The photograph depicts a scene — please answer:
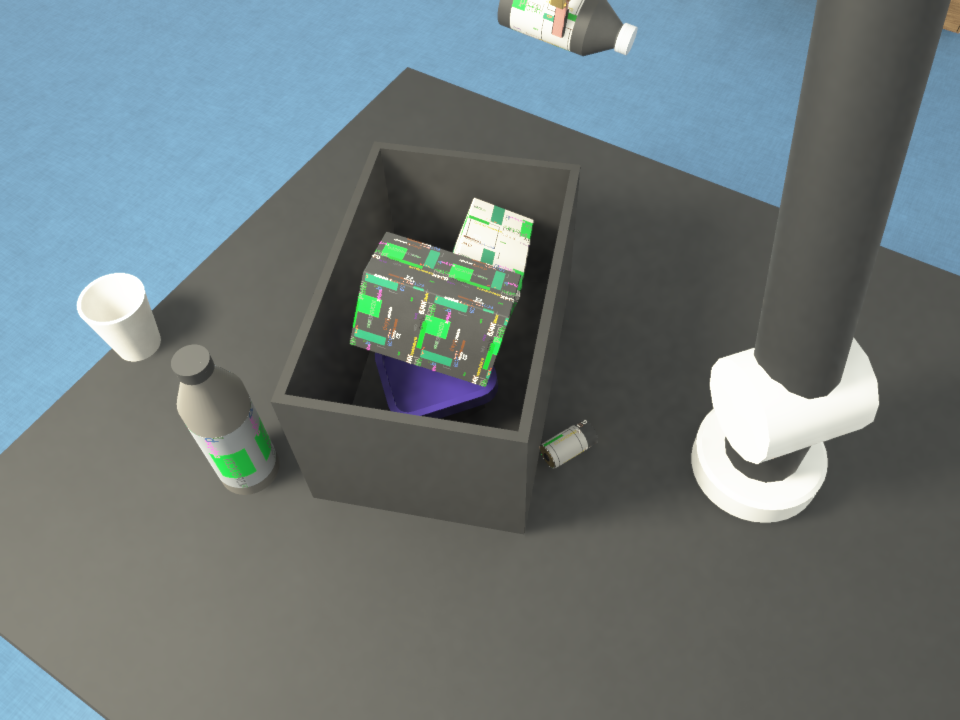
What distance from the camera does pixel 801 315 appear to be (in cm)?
58.8

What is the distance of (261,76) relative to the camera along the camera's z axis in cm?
228.3

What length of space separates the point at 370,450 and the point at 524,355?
0.243m

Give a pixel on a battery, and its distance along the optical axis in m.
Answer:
(568, 443), 0.782 m

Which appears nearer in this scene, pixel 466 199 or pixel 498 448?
pixel 498 448

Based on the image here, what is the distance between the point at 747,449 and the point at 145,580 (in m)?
0.531

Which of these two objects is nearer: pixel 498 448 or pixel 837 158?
pixel 837 158

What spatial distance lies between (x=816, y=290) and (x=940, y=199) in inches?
64.83

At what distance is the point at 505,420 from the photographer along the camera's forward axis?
2.701ft

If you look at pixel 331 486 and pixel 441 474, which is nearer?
pixel 441 474

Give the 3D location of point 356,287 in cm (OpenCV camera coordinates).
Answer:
(-11.7, -6.9, 79.5)

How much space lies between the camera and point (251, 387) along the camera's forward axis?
2.815ft

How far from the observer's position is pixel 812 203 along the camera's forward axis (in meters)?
0.530

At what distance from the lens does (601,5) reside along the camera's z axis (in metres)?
0.877

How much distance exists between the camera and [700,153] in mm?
2059

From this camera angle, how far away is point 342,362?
2.579ft

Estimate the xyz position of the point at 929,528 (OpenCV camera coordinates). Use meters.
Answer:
(0.401, 0.150, 0.750)

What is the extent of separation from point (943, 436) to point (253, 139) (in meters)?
1.795
